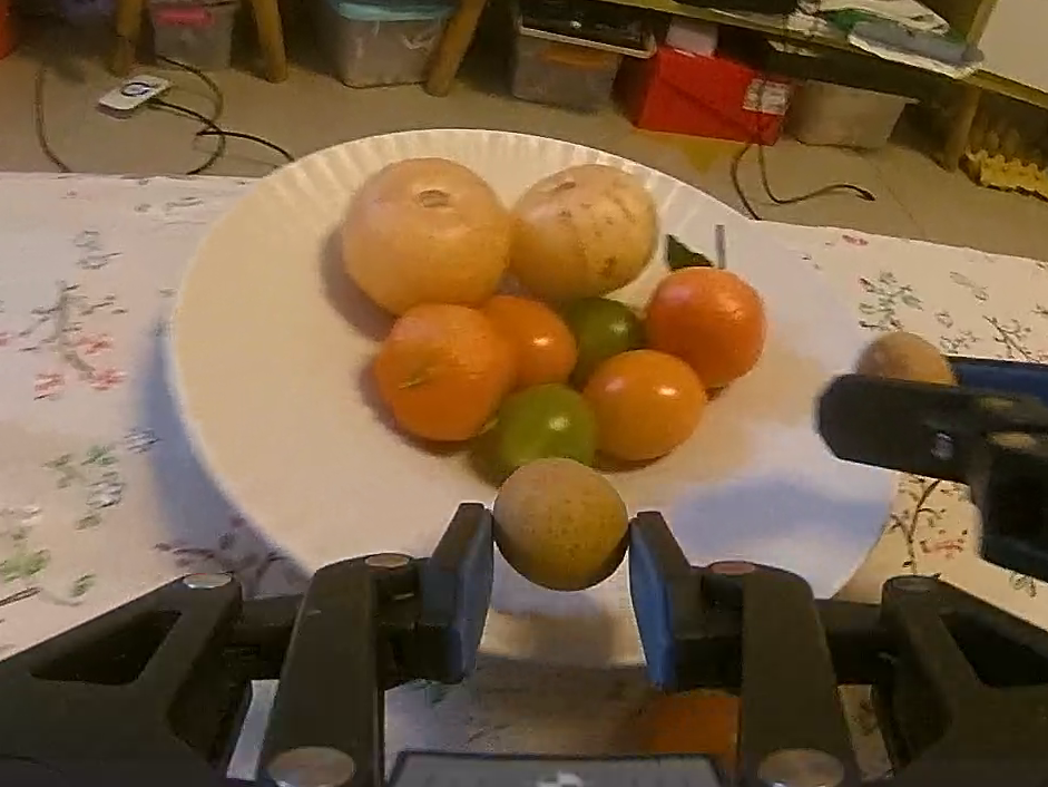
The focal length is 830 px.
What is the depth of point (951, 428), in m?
0.136
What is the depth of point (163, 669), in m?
0.072
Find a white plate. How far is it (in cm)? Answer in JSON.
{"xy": [271, 331], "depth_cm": 22.5}
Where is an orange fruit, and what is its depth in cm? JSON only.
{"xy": [444, 371], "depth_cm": 21.7}
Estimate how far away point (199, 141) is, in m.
0.916
